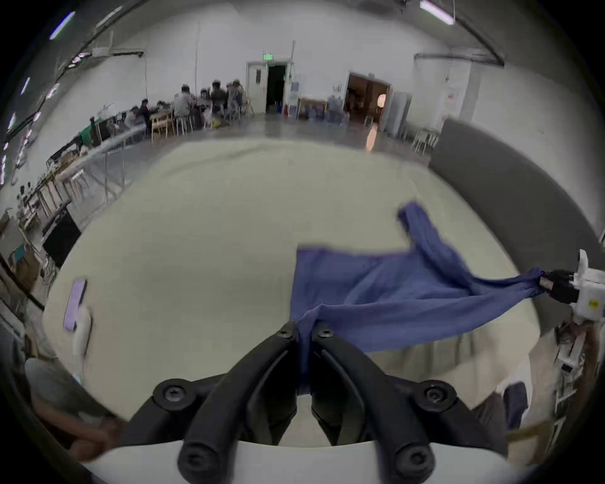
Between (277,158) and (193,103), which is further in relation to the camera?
(193,103)

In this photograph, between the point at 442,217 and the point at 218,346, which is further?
the point at 442,217

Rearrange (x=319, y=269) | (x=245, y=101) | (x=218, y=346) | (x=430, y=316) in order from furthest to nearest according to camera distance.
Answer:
1. (x=245, y=101)
2. (x=319, y=269)
3. (x=218, y=346)
4. (x=430, y=316)

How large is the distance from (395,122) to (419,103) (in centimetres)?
182.7

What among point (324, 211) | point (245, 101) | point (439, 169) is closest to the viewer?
point (324, 211)

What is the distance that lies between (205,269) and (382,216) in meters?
0.55

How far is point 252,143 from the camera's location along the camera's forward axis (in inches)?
39.19

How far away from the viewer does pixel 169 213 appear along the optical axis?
47.1 cm

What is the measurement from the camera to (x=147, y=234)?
1.313ft

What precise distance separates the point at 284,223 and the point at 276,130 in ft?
12.76

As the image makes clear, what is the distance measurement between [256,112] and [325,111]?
2.52m

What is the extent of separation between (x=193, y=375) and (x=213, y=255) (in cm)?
26.3

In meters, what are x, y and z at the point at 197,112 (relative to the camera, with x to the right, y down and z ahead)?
(-2.610, -3.234, 3.156)

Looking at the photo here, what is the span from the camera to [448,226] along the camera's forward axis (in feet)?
1.95

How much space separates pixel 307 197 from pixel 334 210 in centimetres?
10.6

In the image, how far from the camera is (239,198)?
55.4cm

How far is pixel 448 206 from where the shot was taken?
0.73 meters

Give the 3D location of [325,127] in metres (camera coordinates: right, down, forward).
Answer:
(0.643, -3.316, 4.448)

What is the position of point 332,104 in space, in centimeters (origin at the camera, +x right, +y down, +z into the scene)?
(99.6, -463.3, 482.8)

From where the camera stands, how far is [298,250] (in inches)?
16.68

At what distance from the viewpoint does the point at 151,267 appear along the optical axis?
0.33 m

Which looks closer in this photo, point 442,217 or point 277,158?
point 442,217

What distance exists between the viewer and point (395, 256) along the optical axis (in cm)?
42.1
